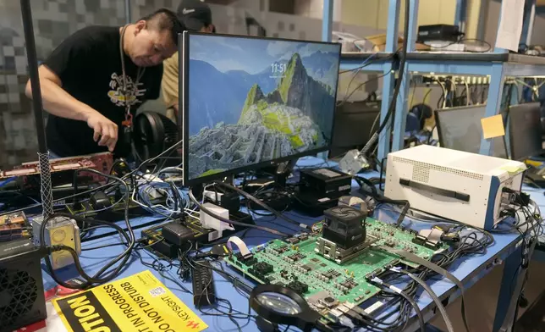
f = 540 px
the green circuit board camera range (centimetres) ... 145
measured distance the man in black t-shirt at (103, 82) to the black equipment box at (326, 182) (centimetres) ... 121
the computer monitor at (254, 102) or the man in black t-shirt farther away ... man in black t-shirt
the white connector distance to camera (centimetres) ... 164
